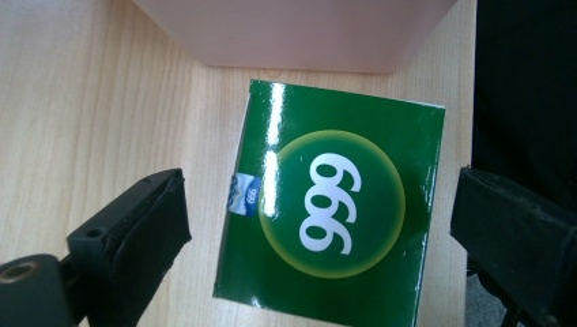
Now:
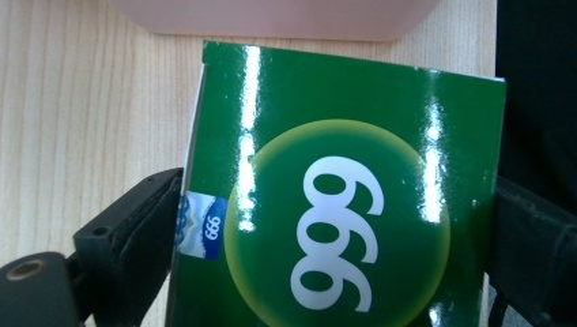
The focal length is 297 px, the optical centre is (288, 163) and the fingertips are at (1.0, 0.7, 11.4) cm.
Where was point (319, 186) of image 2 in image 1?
[320, 171]
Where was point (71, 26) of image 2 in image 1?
[146, 59]
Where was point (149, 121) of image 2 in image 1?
[198, 131]
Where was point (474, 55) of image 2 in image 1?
[456, 84]
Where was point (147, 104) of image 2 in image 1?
[198, 117]
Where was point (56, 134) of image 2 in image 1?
[130, 138]
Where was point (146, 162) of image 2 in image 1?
[195, 162]
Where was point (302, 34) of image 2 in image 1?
[319, 68]
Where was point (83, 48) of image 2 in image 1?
[154, 75]
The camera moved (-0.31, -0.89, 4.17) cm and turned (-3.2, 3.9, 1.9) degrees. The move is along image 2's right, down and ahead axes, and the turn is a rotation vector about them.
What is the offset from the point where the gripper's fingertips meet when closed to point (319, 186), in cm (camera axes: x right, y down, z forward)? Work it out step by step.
Same point in image 1: (320, 171)
Lens distortion: small
With the camera's turn undone = (320, 171) rotated by (3.2, -3.9, -1.9) degrees = (300, 154)
Disparity in y = 154 - 186 = -32 px
Pixels from centre = 154 - 163 = -9 px
Depth = (focal length · move down - pixels from centre · move ahead) / disparity = (297 · (-0.89) - (-9) · 4.17) / (-32) = (-264.33 - (-37.53)) / (-32) = -226.8 / (-32) = 7.1 cm
Right of the camera = (x - centre x) · depth / focal length = (319 - 288) · 7.1 / 297 = 0.7 cm
Down from the camera = (y - centre y) · depth / focal length = (186 - 163) · 7.1 / 297 = 0.5 cm
From the fingertips = (right, down, depth) - fingertips = (0.7, 0.5, 7.1) - (1.0, 0.7, 11.4) = (-0.3, -0.2, -4.3) cm
Between the fingers? maybe
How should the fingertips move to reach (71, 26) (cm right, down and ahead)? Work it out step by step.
Same point in image 1: (146, 59)
Lens distortion: small
With the camera's turn undone = (146, 59) rotated by (3.2, -3.9, -1.9) degrees = (113, 41)
Disparity in x = 113 - 71 = 42 px
Pixels from centre = 113 - 288 = -175 px
Depth = (focal length · move right - pixels from centre · move ahead) / disparity = (297 · (-0.31) - (-175) · 4.17) / 42 = (-92.07 - (-729.75)) / 42 = 637.68 / 42 = 15.2 cm
Right of the camera ≈ -11.3 cm
Down from the camera ≈ -7.1 cm
From the fingertips = (right, down, depth) - fingertips = (-11.3, -7.1, 15.2) - (1.0, 0.7, 11.4) = (-12.3, -7.8, 3.8) cm
Between the fingers? no
